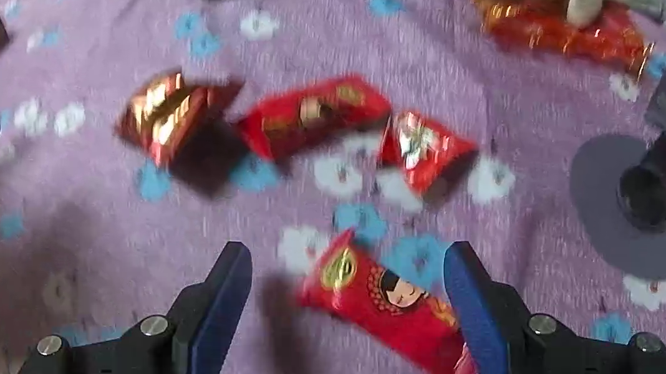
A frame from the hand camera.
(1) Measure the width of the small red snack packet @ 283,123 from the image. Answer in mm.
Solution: 24 mm
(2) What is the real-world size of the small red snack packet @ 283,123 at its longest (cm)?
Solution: 6.2 cm
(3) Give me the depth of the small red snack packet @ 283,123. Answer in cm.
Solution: 15.3 cm
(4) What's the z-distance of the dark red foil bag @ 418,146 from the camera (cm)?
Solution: 14.5 cm
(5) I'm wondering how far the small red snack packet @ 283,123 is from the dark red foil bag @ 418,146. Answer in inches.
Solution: 2.1 in
